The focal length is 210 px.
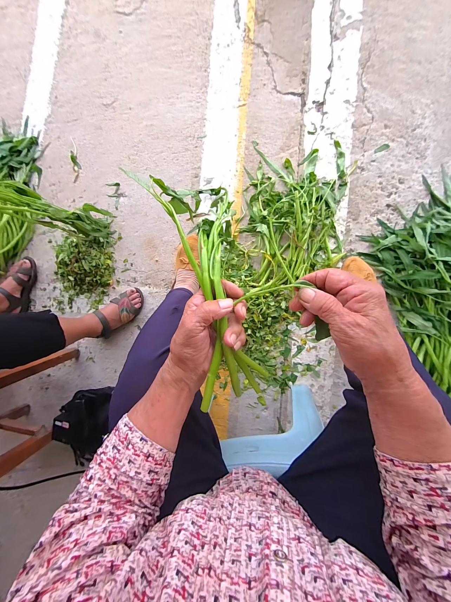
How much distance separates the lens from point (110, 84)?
0.782m

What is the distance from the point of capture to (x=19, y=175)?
0.795m

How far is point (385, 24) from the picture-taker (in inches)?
24.11

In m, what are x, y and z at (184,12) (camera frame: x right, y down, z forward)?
(-0.148, -1.036, 0.746)

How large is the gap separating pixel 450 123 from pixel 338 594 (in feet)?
3.318

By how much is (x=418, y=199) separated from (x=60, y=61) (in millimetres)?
1407

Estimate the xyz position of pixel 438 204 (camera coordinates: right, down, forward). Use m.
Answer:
(0.608, -0.276, 0.592)

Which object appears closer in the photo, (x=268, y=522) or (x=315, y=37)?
(x=268, y=522)

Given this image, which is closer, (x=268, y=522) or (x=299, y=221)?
(x=268, y=522)

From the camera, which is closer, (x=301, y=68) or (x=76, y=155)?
(x=301, y=68)

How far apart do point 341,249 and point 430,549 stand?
61.2 centimetres

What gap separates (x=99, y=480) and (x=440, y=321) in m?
0.786

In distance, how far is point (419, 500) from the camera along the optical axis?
187mm

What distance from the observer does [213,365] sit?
0.251 m

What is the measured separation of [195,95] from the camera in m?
0.729

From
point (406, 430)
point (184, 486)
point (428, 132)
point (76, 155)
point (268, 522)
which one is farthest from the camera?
point (76, 155)

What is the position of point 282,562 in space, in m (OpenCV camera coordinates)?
(0.051, 0.231, 0.183)

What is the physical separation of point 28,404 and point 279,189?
127.8 cm

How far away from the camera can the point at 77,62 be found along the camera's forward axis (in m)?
0.818

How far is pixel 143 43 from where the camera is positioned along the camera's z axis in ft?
2.511

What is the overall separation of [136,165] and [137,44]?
1.545 ft

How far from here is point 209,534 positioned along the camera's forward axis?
212 millimetres

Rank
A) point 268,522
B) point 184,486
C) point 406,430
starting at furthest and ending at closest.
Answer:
point 184,486
point 268,522
point 406,430
